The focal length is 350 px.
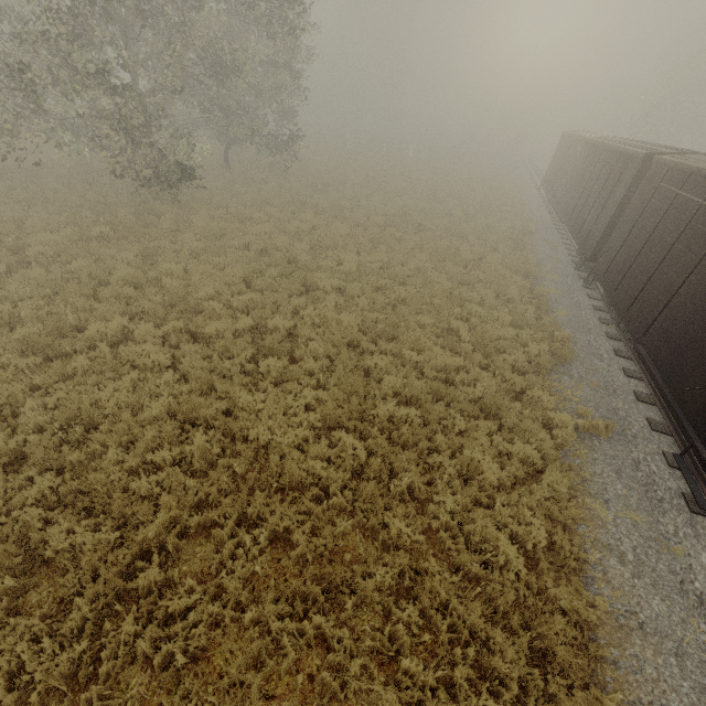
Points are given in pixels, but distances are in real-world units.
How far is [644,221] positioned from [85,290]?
15606 millimetres

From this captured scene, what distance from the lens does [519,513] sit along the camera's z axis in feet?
20.6

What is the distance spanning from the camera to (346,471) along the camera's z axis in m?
6.54

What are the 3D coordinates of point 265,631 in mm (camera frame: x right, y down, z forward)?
(-1128, 3582, 4539)

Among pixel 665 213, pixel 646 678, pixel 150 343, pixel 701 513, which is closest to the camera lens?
pixel 646 678

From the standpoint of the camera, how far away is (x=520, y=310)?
1170 cm

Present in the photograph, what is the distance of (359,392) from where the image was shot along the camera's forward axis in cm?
802

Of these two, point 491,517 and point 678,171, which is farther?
point 678,171

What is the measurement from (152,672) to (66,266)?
444 inches

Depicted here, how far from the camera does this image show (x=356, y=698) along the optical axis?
4258mm

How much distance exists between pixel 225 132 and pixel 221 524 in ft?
72.0

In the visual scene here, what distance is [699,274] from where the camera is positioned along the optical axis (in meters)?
7.21

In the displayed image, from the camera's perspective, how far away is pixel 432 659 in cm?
466

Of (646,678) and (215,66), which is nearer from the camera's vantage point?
(646,678)

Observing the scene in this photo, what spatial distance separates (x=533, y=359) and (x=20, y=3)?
74.9ft

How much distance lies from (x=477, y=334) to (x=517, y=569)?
6.46m

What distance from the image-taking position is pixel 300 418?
7027 mm

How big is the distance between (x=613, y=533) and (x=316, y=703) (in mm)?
5321

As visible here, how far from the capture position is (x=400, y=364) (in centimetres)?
948

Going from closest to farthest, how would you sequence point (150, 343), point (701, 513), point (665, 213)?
point (701, 513) < point (150, 343) < point (665, 213)

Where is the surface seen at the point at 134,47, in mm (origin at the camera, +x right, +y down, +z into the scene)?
(-10429, -14527, 16812)

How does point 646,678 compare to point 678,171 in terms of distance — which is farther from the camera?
point 678,171
